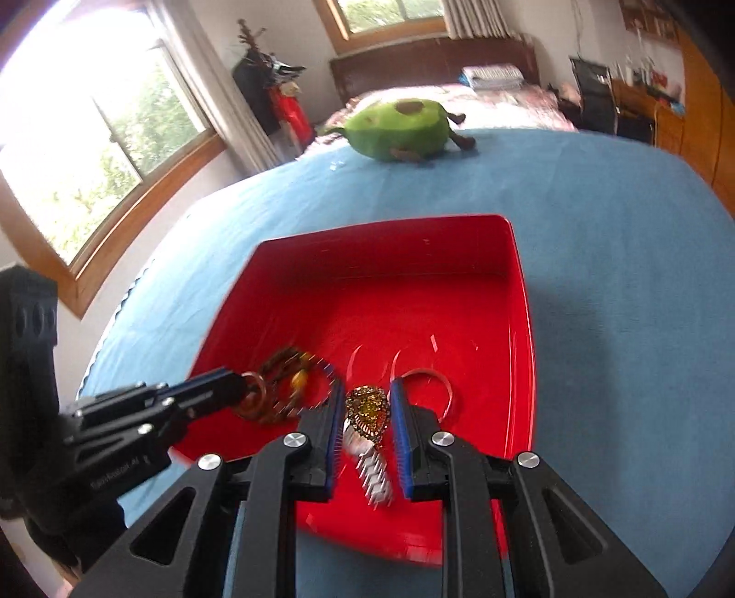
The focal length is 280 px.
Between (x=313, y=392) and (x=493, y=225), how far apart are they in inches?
8.04

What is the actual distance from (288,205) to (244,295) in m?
0.265

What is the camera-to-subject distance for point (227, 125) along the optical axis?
4.613ft

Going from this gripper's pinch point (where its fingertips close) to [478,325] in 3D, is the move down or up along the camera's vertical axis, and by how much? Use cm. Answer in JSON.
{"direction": "up", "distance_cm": 2.7}

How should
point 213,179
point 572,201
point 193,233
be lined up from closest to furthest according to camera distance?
point 572,201
point 193,233
point 213,179

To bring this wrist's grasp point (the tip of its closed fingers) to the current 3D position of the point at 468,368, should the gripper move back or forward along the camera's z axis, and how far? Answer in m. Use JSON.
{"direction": "forward", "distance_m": 0.076}

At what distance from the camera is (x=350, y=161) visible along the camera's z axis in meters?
0.495

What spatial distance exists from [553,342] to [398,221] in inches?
6.43

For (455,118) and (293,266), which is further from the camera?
(455,118)

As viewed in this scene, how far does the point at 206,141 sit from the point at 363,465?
2.084 meters

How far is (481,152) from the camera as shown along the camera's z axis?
1.253 ft

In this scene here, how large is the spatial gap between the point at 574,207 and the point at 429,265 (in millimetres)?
213

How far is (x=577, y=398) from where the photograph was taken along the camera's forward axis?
15.9 cm

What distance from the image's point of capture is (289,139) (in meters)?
1.922

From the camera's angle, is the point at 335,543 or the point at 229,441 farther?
the point at 229,441

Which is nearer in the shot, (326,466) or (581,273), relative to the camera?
(326,466)

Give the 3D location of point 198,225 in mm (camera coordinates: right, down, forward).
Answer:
(-434, -228, 610)

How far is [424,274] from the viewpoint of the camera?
26.3cm

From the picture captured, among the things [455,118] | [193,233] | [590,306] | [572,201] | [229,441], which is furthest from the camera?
[193,233]

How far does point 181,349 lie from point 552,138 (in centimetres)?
71.2

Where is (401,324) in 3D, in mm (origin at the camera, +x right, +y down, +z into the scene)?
(30, 10, 248)

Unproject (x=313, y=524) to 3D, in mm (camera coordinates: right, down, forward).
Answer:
(-40, 157, 166)

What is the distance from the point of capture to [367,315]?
0.873 ft

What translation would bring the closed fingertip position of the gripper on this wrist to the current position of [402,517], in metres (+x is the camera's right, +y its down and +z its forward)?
(0.023, 0.101, 0.026)

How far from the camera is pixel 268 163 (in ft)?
5.824

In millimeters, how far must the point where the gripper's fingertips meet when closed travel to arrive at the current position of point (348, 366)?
112

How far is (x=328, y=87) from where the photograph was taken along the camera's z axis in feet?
6.475
